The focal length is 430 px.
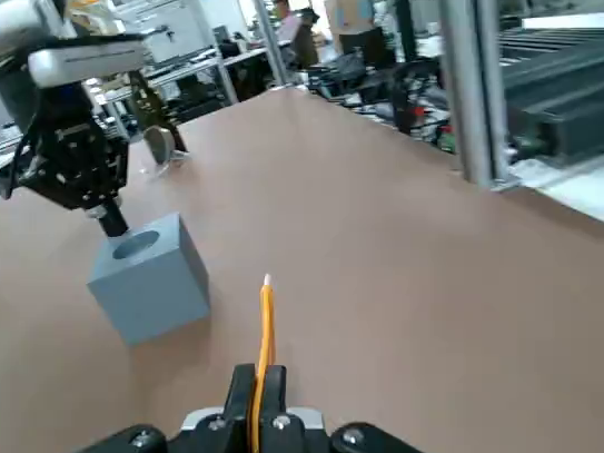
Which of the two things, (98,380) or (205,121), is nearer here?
(98,380)

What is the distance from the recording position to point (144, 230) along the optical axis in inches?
17.27

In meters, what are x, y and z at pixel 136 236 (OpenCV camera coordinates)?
(-0.170, 0.010, 0.436)

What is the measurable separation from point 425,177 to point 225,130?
29.26 inches

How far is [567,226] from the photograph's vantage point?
15.01 inches

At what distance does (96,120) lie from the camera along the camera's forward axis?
0.444 meters

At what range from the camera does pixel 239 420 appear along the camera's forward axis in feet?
0.370

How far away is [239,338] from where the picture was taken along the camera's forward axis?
1.234ft

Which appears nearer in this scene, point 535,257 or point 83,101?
point 535,257

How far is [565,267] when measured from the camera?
338 millimetres

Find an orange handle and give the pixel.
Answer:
(265,325)

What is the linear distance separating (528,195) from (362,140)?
0.355 meters

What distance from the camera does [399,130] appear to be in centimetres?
74.0

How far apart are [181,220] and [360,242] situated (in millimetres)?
191

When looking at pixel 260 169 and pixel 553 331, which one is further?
pixel 260 169

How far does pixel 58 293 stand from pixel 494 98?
0.588 meters

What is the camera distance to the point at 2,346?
1.602 ft

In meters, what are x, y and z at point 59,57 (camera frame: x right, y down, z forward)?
(-0.190, -0.132, 0.330)
